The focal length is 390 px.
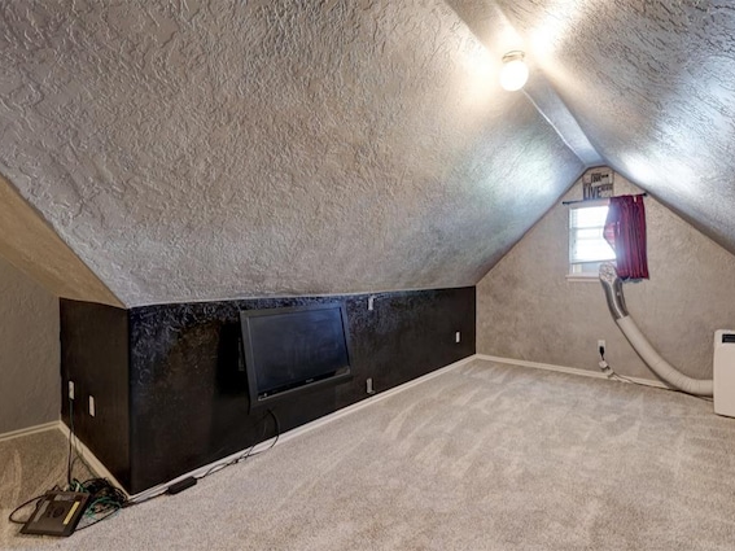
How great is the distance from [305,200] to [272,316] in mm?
835

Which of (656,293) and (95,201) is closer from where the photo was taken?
(95,201)

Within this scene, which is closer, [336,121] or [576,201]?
[336,121]

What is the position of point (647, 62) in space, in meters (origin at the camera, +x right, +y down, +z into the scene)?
(0.90, -0.68, 1.23)

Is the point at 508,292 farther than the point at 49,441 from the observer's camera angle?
Yes

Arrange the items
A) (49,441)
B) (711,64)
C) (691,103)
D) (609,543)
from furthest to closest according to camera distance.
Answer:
(49,441), (609,543), (691,103), (711,64)

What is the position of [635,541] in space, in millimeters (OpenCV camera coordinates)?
(1175, 1162, 1680)

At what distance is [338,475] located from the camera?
88.0 inches

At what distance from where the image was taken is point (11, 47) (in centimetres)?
102

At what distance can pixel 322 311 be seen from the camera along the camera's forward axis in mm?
2774

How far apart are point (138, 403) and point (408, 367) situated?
245cm

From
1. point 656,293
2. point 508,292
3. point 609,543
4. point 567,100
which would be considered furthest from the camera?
point 508,292

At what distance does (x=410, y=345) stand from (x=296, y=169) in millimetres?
2548

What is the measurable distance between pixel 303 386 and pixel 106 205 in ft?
5.11

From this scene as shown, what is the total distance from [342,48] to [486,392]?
3209 mm

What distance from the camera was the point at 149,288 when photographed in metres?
2.03

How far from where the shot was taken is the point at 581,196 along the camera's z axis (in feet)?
13.8

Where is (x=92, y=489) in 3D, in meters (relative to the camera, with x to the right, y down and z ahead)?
(-1.45, 1.13, 2.11)

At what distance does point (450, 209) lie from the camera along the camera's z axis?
9.72 ft

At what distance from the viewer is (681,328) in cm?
370

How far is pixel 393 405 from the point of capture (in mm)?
3366

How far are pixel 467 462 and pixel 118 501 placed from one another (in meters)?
1.90

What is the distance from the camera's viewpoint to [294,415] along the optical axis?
9.22ft
